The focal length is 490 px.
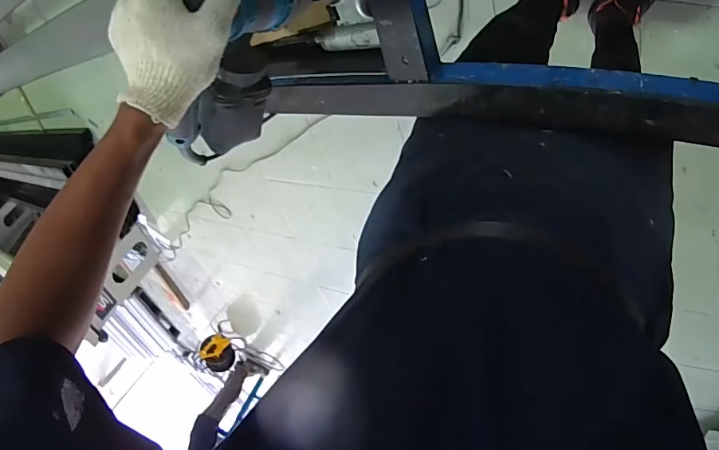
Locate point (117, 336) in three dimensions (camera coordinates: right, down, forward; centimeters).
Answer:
(-243.1, 112.5, 442.3)

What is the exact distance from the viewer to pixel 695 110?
39.7 centimetres

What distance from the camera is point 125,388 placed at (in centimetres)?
481.6

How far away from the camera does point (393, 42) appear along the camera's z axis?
524mm

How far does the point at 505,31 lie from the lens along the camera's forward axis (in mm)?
694

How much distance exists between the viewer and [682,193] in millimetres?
1237

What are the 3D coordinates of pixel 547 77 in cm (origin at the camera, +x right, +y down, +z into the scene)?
(20.3, -15.9, 48.5)

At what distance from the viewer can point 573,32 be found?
102.8 centimetres

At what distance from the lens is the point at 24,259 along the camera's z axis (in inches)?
11.28

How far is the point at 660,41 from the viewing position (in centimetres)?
100.6

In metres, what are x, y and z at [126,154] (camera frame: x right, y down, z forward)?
(-0.178, -0.054, 0.343)

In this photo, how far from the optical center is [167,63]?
34.8cm
